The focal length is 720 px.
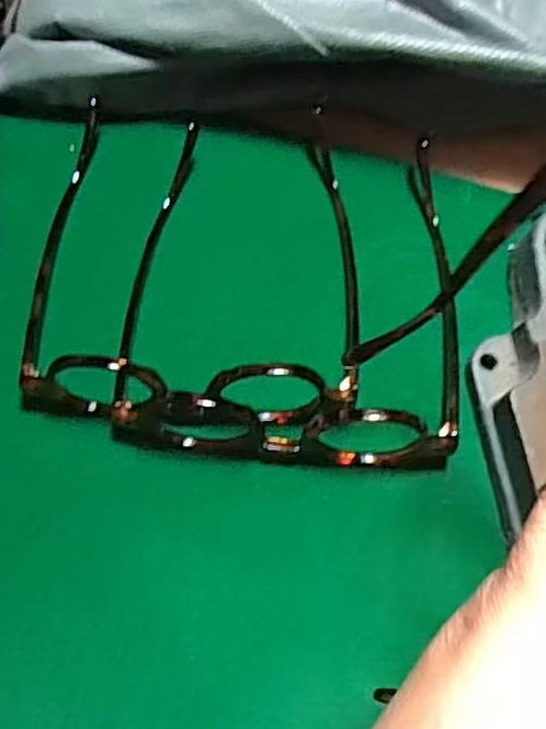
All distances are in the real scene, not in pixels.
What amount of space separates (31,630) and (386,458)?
0.15 m

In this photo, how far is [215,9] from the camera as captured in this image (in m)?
0.31

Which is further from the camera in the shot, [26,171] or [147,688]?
[26,171]

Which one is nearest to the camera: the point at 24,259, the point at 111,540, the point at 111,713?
the point at 111,713

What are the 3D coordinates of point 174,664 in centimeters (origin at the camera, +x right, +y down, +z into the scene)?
(-3.8, 11.5, 27.9)

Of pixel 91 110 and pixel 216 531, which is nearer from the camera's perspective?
pixel 216 531

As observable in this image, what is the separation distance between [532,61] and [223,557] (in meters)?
0.24

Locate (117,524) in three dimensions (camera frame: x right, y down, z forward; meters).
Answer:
(-0.064, 0.066, 0.298)

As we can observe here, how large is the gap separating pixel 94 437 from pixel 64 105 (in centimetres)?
16.8

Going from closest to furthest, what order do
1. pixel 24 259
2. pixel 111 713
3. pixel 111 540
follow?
pixel 111 713 < pixel 111 540 < pixel 24 259

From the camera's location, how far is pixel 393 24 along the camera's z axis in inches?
12.24

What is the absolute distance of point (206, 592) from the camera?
288 mm

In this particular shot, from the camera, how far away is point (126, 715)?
269mm

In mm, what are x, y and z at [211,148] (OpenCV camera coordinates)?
(-30, -106, 352)

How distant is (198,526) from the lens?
0.30 meters

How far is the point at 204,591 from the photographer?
11.37 inches

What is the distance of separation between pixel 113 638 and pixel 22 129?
242mm

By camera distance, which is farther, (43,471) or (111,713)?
(43,471)

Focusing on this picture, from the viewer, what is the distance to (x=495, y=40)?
12.18 inches

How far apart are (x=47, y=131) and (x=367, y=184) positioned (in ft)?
0.53

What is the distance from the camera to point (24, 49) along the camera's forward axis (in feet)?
1.10

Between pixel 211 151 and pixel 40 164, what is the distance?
0.08 m

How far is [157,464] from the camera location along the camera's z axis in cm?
30.2
